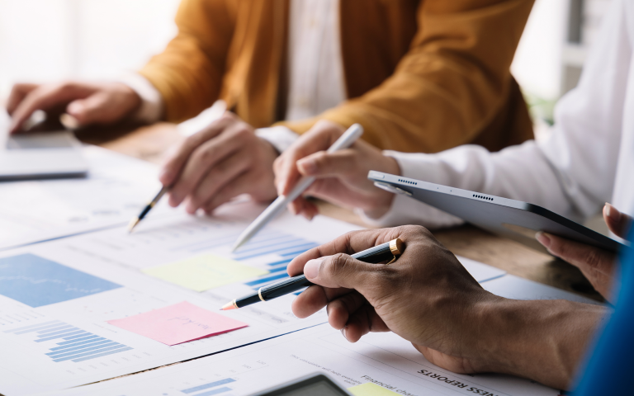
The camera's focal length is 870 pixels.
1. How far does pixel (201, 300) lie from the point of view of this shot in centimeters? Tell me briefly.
65.5 centimeters or so.
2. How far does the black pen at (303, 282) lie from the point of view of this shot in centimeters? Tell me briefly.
59.2 centimeters or so.
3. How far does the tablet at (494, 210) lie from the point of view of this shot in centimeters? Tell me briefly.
60.0 centimeters or so.
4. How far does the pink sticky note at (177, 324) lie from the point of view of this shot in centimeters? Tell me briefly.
61.7 centimeters or so.
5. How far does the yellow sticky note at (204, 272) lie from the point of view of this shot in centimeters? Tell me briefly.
71.2 centimeters or so.
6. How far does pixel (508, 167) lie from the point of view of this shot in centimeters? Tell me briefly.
87.6 centimeters or so.
